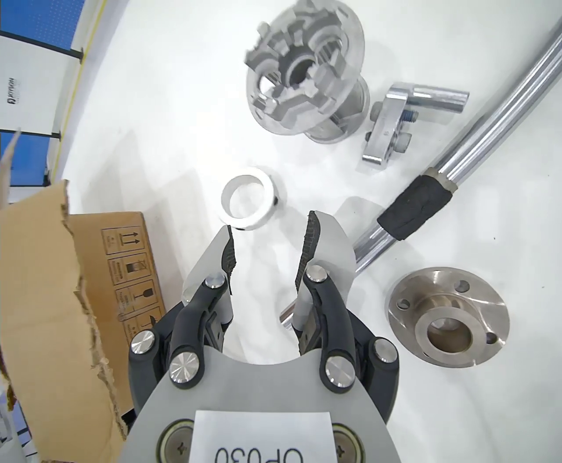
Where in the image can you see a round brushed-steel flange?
[421,290]

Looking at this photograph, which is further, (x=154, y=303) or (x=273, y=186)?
(x=154, y=303)

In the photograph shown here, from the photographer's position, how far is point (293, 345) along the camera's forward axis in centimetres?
16.8

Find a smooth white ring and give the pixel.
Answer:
(246, 221)

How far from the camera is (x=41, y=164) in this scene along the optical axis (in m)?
3.20

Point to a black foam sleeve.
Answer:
(417,204)

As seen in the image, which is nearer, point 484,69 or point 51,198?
point 484,69

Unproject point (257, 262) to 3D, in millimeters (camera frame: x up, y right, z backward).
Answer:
(-35, -12, -186)

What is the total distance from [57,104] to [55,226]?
386.2 centimetres

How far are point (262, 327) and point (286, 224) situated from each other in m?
0.10

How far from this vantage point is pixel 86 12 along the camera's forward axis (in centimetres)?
186.9

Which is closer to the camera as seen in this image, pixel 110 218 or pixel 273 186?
pixel 273 186

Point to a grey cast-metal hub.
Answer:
[281, 94]

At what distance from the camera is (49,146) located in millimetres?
3026

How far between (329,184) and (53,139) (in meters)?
4.44

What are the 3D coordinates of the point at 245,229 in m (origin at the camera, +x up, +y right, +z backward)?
(-0.006, -0.021, -0.178)

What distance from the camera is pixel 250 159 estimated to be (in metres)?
0.18

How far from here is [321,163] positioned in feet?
0.48

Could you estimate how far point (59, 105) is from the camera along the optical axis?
2.59 metres

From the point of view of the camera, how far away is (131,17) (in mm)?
276

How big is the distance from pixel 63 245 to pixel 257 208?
17.0 centimetres
